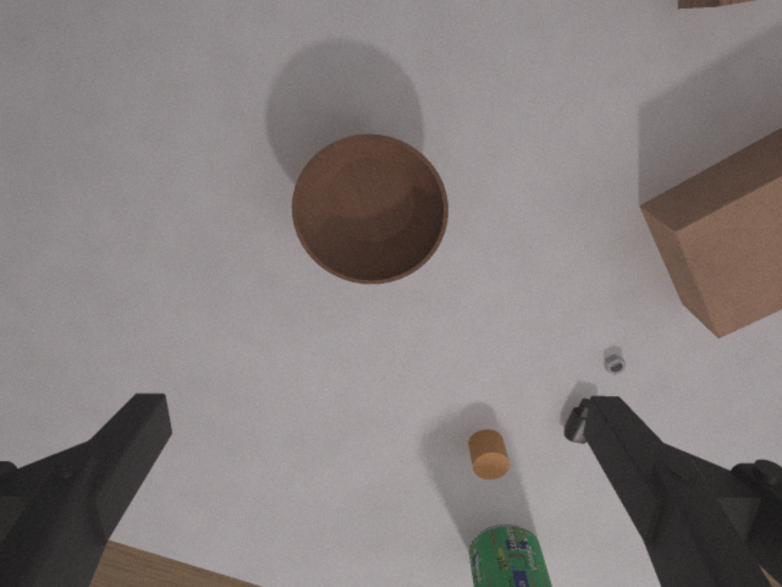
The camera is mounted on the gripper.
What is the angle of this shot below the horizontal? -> 62 deg.
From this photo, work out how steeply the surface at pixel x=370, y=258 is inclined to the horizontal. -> 53 deg.
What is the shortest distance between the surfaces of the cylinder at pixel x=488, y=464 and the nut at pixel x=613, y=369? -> 9.8 cm.
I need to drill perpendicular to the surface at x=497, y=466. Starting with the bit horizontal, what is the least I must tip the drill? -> 90 deg.
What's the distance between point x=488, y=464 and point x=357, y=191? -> 23.2 cm.
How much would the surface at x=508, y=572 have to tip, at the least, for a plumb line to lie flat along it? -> 0 deg.
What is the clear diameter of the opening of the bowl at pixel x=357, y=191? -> 8.4 cm.
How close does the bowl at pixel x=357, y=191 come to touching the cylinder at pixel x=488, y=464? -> 16.7 cm.
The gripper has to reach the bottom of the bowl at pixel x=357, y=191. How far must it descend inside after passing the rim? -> 2.5 cm.
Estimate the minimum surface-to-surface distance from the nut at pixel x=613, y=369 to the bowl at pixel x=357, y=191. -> 16.9 cm.
